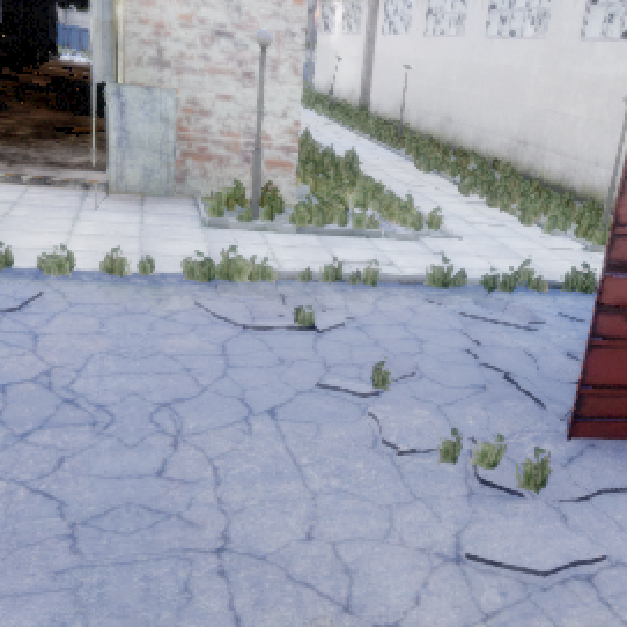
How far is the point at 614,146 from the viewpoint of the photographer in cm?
2086

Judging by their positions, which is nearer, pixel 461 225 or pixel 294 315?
pixel 294 315

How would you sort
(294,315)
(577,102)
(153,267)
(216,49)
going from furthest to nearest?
1. (577,102)
2. (216,49)
3. (153,267)
4. (294,315)

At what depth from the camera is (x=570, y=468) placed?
6.27 metres

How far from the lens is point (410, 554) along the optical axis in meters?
5.14

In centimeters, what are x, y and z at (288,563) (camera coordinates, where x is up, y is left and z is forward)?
(-166, 14, 503)

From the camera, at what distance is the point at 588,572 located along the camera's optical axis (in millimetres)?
4951

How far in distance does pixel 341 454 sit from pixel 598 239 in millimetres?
12005

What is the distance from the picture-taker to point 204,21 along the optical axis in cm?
1579

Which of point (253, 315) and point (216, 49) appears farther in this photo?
point (216, 49)

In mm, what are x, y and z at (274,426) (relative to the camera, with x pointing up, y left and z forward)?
(-1024, 301, 6884)

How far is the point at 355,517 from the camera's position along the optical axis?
5558 millimetres

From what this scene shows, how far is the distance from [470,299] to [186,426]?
5.76 m

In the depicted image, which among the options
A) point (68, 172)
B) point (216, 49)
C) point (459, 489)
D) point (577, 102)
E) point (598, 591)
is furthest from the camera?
point (577, 102)

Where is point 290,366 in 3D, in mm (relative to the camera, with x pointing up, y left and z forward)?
(-578, 188, 8237)

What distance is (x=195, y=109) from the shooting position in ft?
53.5

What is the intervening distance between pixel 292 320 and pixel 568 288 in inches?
207

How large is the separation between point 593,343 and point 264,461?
3.08 metres

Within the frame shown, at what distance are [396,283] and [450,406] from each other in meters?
4.47

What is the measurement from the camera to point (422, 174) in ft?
80.7

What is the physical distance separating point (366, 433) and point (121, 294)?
178 inches

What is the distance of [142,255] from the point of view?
1099 centimetres

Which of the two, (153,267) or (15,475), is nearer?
(15,475)
